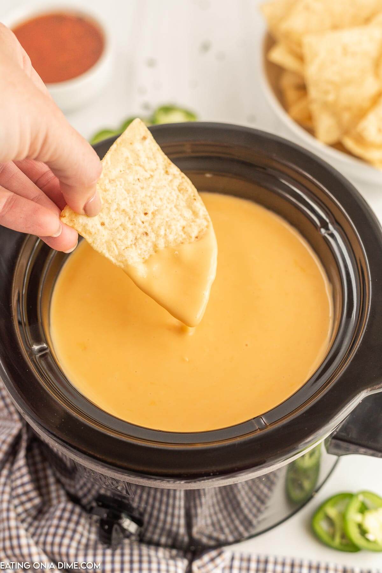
which is deeper the spot at (160,467) or the melted cheese dip at (213,353) the melted cheese dip at (213,353)
The spot at (11,380) or the jalapeño slice at (333,523): which one is nearer the camera? the spot at (11,380)
Tell me how far it is between the spot at (11,380) and the spot at (160,467). 9.0 cm
In this picture, how far from the camera is the spot at (229,54)? 75.7 cm
what depth is the spot at (14,122) at 37.6 cm
